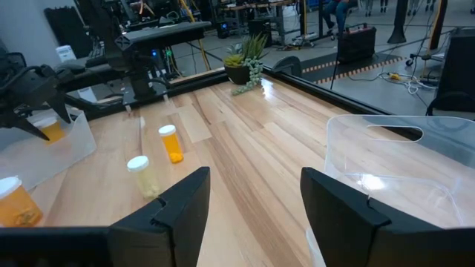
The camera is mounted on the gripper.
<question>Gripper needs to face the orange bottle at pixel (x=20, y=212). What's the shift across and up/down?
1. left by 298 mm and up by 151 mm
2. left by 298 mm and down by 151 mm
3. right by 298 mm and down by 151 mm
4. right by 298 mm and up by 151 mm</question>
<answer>2</answer>
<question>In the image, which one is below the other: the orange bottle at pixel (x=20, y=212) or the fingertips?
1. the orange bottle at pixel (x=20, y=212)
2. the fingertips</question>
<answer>1</answer>
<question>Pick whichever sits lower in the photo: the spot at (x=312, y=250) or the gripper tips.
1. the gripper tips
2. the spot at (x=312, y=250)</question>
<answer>2</answer>
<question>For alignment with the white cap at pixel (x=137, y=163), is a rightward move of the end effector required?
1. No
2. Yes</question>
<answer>1</answer>
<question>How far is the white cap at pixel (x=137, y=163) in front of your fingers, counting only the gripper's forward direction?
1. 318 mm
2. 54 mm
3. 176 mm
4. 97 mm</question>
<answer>3</answer>
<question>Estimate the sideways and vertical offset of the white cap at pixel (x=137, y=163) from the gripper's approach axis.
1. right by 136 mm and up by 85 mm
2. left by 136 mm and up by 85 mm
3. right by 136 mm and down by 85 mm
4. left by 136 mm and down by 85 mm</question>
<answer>4</answer>
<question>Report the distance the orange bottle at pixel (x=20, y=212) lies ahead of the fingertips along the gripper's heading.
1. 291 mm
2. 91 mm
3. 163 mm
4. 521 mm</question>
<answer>3</answer>
